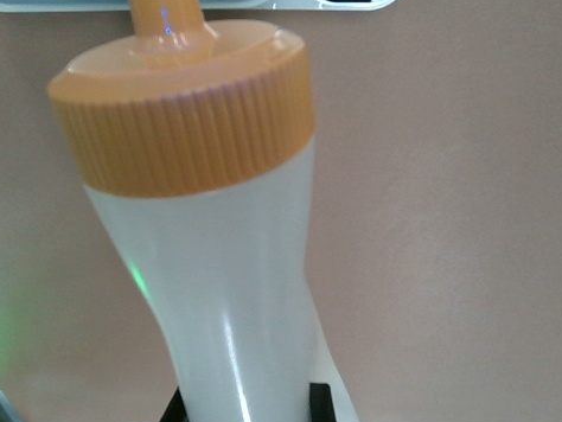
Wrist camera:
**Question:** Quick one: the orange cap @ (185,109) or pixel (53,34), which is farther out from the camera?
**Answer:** Of pixel (53,34) and the orange cap @ (185,109), the more distant from the viewpoint is pixel (53,34).

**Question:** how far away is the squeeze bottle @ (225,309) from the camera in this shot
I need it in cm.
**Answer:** The squeeze bottle @ (225,309) sits 12.3 centimetres from the camera.

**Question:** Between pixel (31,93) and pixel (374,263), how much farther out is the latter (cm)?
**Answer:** The extra depth of pixel (374,263) over pixel (31,93) is 5.3 centimetres.

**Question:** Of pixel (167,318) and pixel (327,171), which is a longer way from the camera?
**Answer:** Between pixel (167,318) and pixel (327,171), the object deeper in the scene is pixel (327,171).

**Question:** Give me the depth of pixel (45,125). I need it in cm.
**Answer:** From the viewpoint of this photo, pixel (45,125) is 28.2 centimetres away.

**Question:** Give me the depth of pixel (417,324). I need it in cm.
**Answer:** The camera sees pixel (417,324) at a depth of 35.5 centimetres.

